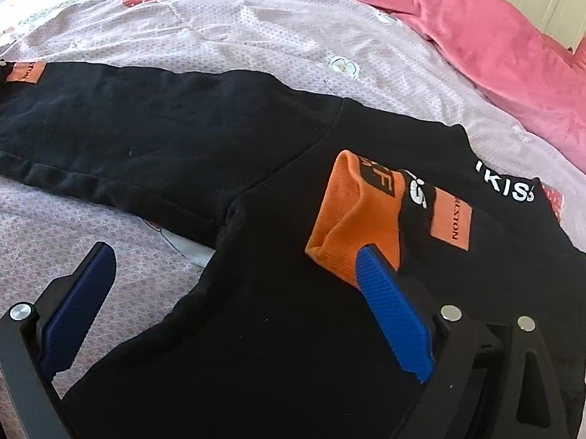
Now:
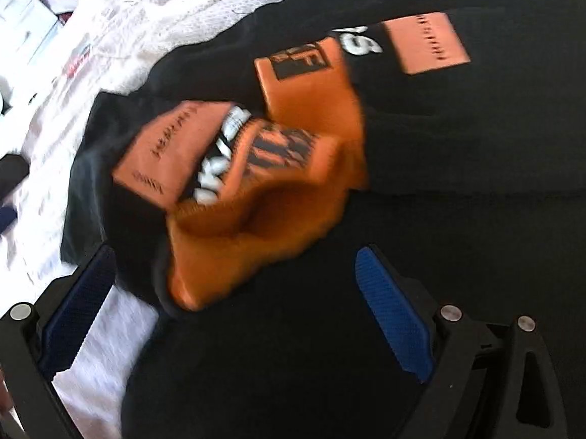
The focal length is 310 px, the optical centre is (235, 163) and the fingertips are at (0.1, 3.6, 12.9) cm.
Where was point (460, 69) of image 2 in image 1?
[459, 251]
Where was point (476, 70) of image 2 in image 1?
[470, 260]
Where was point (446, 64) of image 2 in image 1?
[454, 243]
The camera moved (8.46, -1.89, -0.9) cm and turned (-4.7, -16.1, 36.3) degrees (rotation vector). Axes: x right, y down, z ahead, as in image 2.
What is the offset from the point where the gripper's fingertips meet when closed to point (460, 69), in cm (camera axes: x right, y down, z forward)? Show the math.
Match in image 1: (459, 251)
Lens distortion: too large to triangulate
Estimated depth ≈ 12.8 cm
Right of the camera ≈ 12.0 cm
Down from the camera ≈ -5.0 cm
From the fingertips = (right, down, depth) - fingertips = (12.0, -5.0, 12.8) - (0.1, 3.6, 12.9) = (11.9, -8.6, -0.1) cm
Between the fingers? no
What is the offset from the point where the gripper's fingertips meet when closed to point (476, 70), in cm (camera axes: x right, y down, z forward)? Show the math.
Match in image 1: (470, 260)
Lens distortion: too large to triangulate
Estimated depth ≈ 12.1 cm
Right of the camera ≈ 12.6 cm
Down from the camera ≈ -4.9 cm
From the fingertips = (right, down, depth) - fingertips = (12.6, -4.9, 12.1) - (0.1, 3.6, 12.9) = (12.5, -8.5, -0.8) cm
Between the fingers? no
